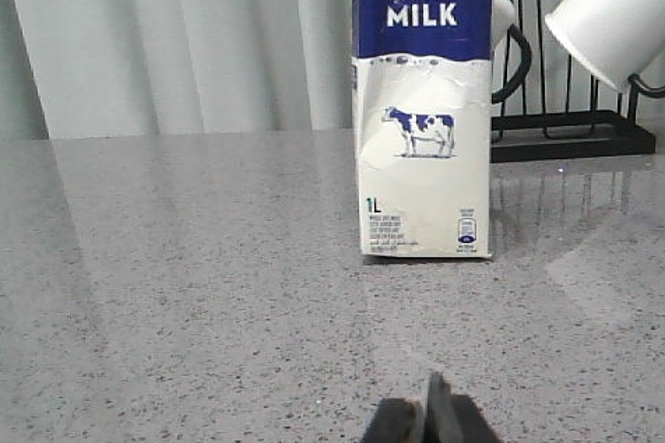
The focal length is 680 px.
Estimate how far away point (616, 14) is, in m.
0.520
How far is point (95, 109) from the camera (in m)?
0.751
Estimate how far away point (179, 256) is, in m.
0.424
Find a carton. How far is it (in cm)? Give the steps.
Location: (422, 69)
Opposite edges: (354, 119), (489, 119)
Size in pixels = 489 - 354 = 135 px
Physical size ≈ 7.2 cm
Distance = focal length · physical size / size in pixels = 680 · 7.2 / 135 = 36.3 cm
